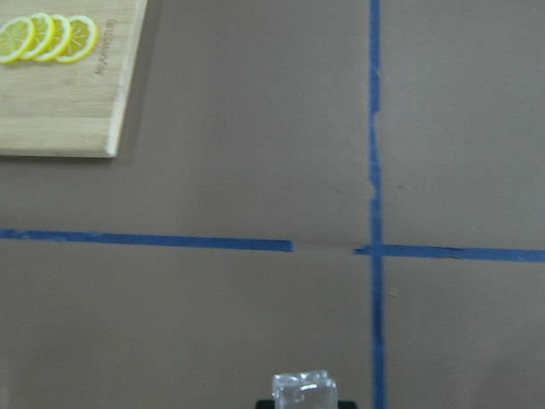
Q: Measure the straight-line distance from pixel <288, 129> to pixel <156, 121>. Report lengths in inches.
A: 5.4 inches
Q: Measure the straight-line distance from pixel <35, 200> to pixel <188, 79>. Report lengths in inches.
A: 7.8 inches
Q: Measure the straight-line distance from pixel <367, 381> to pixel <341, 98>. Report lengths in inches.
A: 10.0 inches
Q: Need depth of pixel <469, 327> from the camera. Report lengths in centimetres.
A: 32.7 centimetres
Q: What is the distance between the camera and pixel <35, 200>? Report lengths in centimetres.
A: 41.3 centimetres
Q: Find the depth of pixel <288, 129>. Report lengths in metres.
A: 0.398 metres
